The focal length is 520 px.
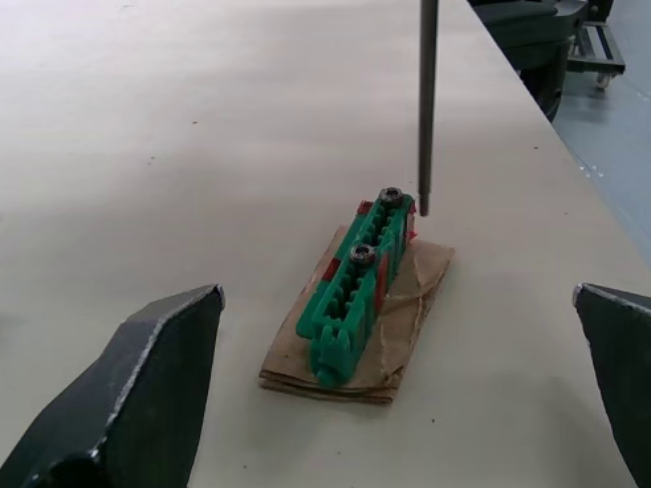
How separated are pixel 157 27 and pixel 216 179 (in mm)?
152

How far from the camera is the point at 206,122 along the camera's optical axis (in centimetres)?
19.2

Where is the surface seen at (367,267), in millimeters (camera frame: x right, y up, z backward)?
(9, -5, -107)

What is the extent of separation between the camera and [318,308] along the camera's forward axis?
99mm

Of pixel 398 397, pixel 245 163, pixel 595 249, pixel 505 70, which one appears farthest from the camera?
pixel 505 70

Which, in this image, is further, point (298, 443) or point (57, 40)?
point (57, 40)

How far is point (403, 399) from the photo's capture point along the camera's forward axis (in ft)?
0.329

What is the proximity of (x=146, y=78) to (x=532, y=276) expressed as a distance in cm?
17.8

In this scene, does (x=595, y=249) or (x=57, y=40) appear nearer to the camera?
(x=595, y=249)

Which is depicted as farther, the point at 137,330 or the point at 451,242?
the point at 451,242

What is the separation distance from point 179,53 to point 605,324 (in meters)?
0.221

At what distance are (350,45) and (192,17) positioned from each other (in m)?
0.094

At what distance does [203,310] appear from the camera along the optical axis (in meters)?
0.100

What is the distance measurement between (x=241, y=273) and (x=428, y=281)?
1.80 inches

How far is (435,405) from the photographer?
99 mm

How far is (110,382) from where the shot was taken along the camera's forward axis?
67 mm

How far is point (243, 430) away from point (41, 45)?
239mm

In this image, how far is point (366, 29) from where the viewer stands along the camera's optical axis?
0.854ft

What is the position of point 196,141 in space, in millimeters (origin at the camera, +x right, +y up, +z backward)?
(-43, 35, -182)

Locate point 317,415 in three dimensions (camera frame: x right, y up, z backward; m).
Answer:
(-0.002, -0.033, -0.099)

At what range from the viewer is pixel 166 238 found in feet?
0.467

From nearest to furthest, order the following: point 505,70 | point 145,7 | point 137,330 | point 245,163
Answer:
point 137,330 < point 245,163 < point 505,70 < point 145,7

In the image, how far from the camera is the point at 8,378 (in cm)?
11.0
